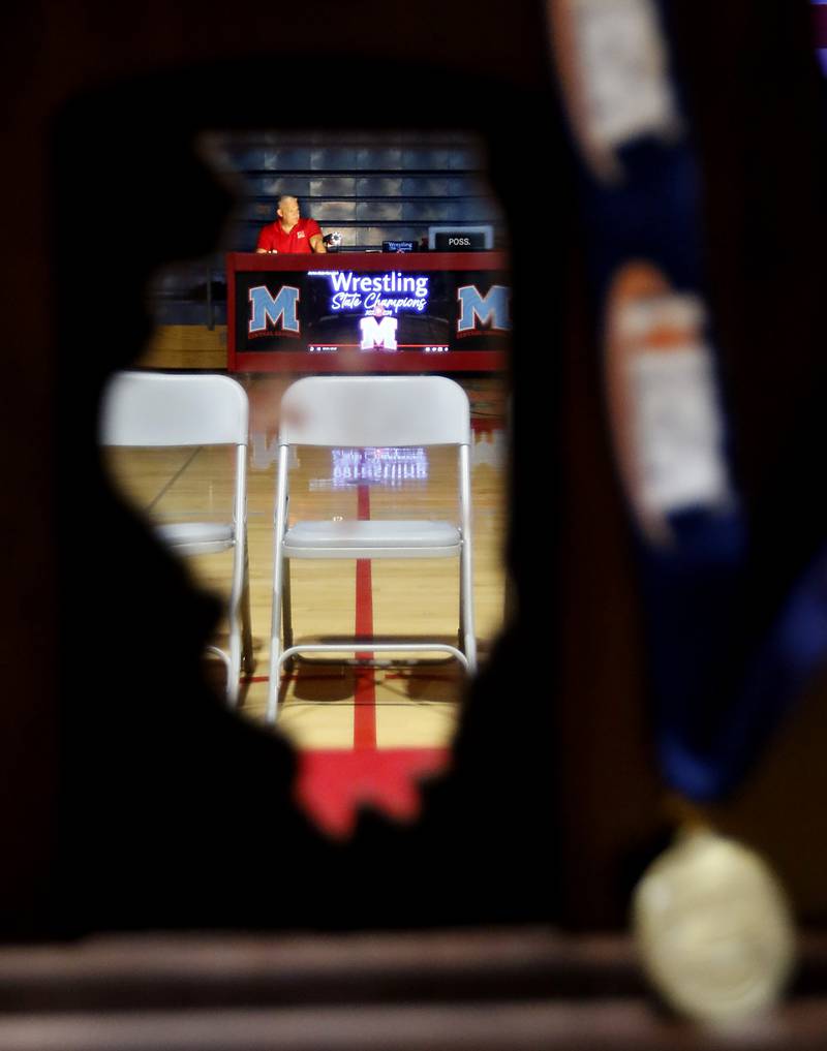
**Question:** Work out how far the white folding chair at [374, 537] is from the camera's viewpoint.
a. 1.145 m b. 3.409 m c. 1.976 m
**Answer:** b. 3.409 m

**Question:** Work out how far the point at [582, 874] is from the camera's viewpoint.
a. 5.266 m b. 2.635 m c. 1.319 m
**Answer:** b. 2.635 m

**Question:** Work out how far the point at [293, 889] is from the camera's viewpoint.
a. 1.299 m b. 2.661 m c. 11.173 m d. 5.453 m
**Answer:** b. 2.661 m

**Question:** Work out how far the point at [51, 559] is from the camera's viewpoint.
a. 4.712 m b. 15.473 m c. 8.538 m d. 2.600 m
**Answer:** d. 2.600 m

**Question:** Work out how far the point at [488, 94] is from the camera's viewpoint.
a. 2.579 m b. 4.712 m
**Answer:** a. 2.579 m

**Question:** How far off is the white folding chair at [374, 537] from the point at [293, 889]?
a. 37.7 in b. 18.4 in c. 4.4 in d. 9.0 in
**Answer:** a. 37.7 in

